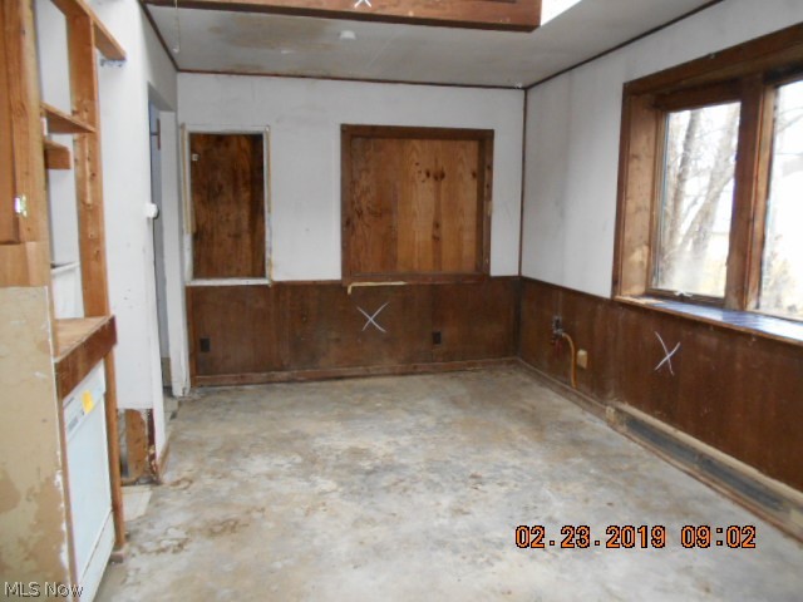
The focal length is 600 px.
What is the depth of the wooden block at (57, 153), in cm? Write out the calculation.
Edges: (52, 140), (52, 170)
Physical span ≈ 10.9 cm
Apparent span = 170 - 140 = 30 px
Depth = focal length × physical span / apparent span = 600 × 10.9 / 30 = 218.0 cm
